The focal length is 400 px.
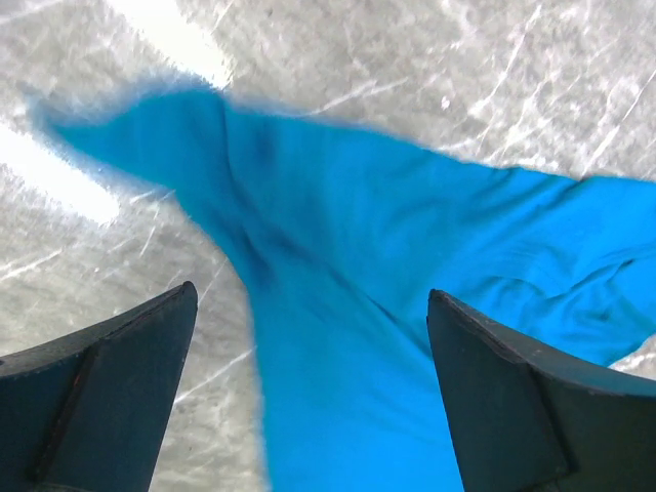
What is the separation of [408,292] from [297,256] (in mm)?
95

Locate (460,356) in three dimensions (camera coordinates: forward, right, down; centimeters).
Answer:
(11.2, 3.8, 3.0)

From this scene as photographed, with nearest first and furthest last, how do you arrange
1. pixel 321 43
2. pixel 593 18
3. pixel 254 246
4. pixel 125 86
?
1. pixel 125 86
2. pixel 321 43
3. pixel 254 246
4. pixel 593 18

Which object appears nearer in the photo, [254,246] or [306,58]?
[306,58]

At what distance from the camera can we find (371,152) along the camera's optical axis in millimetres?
267

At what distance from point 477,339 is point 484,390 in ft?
0.04

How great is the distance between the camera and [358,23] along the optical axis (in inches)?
9.36

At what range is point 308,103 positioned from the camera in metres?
0.24

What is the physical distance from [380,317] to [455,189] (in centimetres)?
11.2

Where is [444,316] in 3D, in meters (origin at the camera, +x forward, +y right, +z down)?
(0.128, 0.038, 0.022)

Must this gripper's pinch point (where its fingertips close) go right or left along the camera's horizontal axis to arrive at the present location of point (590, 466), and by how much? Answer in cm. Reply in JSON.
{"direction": "right", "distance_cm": 4.6}

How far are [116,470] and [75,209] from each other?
0.17 metres

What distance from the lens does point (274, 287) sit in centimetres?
27.8

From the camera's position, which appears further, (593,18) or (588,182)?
(588,182)

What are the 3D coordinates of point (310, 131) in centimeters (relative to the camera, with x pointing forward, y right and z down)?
(25.0, -1.0, -7.3)

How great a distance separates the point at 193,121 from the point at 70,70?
0.06 metres

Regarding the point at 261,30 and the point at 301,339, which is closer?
the point at 261,30

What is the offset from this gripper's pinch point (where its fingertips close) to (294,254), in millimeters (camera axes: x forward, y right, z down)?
(124, -16, -14)

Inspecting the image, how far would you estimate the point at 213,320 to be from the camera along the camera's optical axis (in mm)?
272

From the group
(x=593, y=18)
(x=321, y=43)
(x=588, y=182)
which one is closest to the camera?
(x=321, y=43)

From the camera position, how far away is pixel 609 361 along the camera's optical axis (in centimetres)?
43.1

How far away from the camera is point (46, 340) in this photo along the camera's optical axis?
241 millimetres

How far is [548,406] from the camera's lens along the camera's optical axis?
0.222 ft

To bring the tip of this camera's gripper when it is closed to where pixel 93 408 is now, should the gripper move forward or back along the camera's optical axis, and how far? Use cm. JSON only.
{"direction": "back", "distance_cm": 6.3}

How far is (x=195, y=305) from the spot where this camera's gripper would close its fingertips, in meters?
0.05

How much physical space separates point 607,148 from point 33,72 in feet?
1.34

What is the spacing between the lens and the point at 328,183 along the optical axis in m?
0.27
